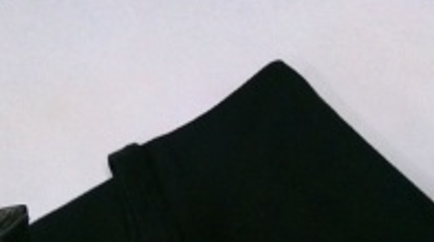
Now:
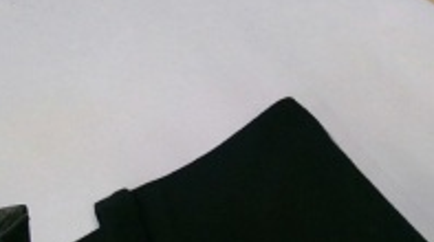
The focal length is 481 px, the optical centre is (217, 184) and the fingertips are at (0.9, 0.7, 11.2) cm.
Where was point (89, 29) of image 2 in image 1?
[96, 15]
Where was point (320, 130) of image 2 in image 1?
[307, 88]
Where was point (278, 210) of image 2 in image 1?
[272, 155]
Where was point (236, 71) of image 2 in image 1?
[231, 43]
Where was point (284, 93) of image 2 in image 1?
[275, 57]
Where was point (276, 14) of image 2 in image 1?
out of view
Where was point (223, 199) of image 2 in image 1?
[222, 148]
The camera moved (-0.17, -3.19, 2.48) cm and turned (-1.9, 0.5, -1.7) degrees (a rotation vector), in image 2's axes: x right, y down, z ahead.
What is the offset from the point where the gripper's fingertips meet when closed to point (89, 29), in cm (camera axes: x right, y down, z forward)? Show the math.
Same point in image 1: (96, 15)
Lens distortion: small
With the camera's turn undone = (96, 15) rotated by (1.9, -0.5, 1.7) degrees = (95, -7)
Parallax in y = -7 - 29 = -36 px
Pixels from centre = -7 - 184 = -191 px
Depth = (focal length * move down - pixels from centre * move ahead) / parallax = (481 * (-3.19) - (-191) * 2.48) / (-36) = (-1534.39 - (-473.68)) / (-36) = -1060.71 / (-36) = 29.5 cm
Right of the camera = (x - centre x) * depth / focal length = (89 - 217) * 29.5 / 481 = -7.9 cm
Down from the camera = (y - centre y) * depth / focal length = (29 - 184) * 29.5 / 481 = -9.5 cm
Offset = (right, down, depth) - fingertips = (-7.9, -9.5, 29.5) - (0.9, 0.7, 11.2) = (-8.8, -10.2, 18.3) cm
If I closed now, would that point be between the fingertips? no
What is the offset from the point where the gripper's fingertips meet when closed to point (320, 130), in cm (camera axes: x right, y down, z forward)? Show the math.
Same point in image 1: (307, 88)
Lens distortion: small
With the camera's turn undone = (307, 88) rotated by (1.9, -0.5, 1.7) degrees = (306, 74)
Parallax in y = 74 - 130 = -56 px
Pixels from centre = 74 - 184 = -110 px
Depth = (focal length * move down - pixels from centre * move ahead) / parallax = (481 * (-3.19) - (-110) * 2.48) / (-56) = (-1534.39 - (-272.8)) / (-56) = -1261.59 / (-56) = 22.5 cm
Right of the camera = (x - centre x) * depth / focal length = (320 - 217) * 22.5 / 481 = 4.8 cm
Down from the camera = (y - centre y) * depth / focal length = (130 - 184) * 22.5 / 481 = -2.5 cm
Offset = (right, down, depth) - fingertips = (4.8, -2.5, 22.5) - (0.9, 0.7, 11.2) = (3.9, -3.2, 11.3) cm
If I closed now, would that point be between the fingertips? no
